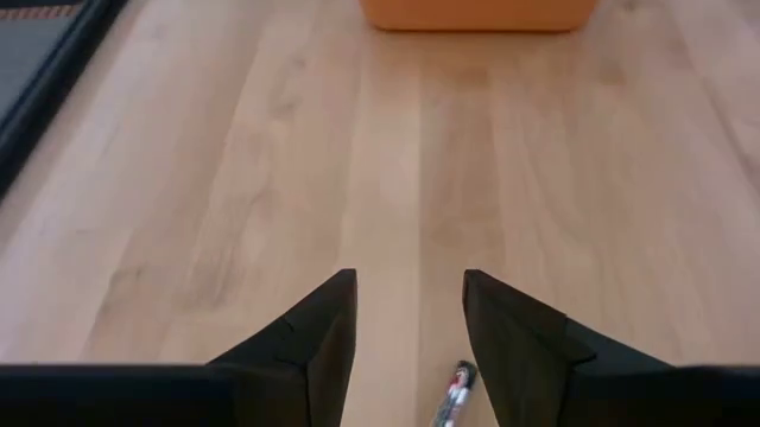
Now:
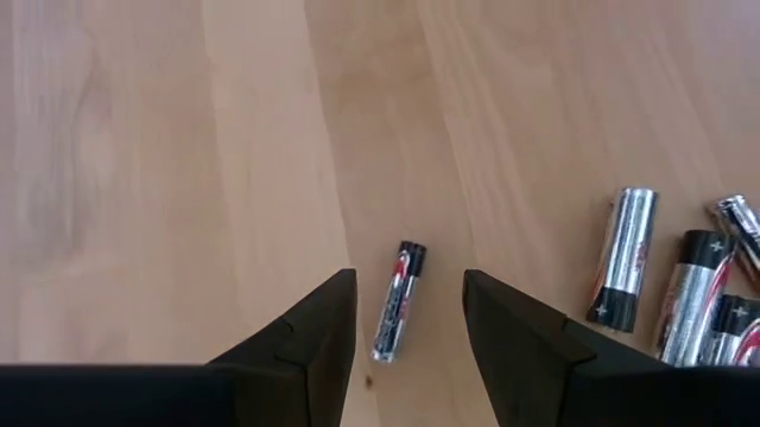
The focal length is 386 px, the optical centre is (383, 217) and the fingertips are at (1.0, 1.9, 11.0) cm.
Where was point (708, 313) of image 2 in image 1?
out of view
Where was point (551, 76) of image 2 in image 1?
[592, 261]
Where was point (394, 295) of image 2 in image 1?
[448, 401]
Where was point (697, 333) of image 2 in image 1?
out of view
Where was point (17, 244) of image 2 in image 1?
[180, 291]
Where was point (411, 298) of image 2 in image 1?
[461, 405]
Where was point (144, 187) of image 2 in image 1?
[279, 274]
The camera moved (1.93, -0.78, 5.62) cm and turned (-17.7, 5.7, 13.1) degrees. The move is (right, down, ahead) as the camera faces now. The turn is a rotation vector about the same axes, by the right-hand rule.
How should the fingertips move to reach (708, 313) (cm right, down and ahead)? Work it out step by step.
Same point in image 1: out of view, so can't triangulate
Depth ~ 12.1 cm
Right of the camera ~ 10.4 cm
Down from the camera ~ 3.1 cm
Offset = (right, down, depth) - fingertips = (10.4, 3.1, 12.1) - (1.0, 1.9, 11.0) = (9.4, 1.2, 1.1) cm
Is that point where the fingertips would close? no
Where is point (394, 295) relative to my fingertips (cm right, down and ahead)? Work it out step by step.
Same point in image 1: (448, 401)
Lens distortion: small
With the camera's turn undone = (448, 401) rotated by (17.7, -5.7, -13.1) degrees = (428, 256)
Shift in y = 256 - 295 = -39 px
Pixels from centre = 256 - 217 = 39 px
Depth = (focal length * move down - pixels from centre * move ahead) / shift = (386 * (-0.78) - 39 * 5.62) / (-39) = (-301.08 - 219.18) / (-39) = -520.26 / (-39) = 13.3 cm
Right of the camera = (x - centre x) * depth / focal length = (394 - 383) * 13.3 / 386 = 0.4 cm
Down from the camera = (y - centre y) * depth / focal length = (295 - 217) * 13.3 / 386 = 2.7 cm
Offset = (right, down, depth) - fingertips = (0.4, 2.7, 13.3) - (1.0, 1.9, 11.0) = (-0.6, 0.8, 2.3) cm
Is that point where the fingertips would close? no
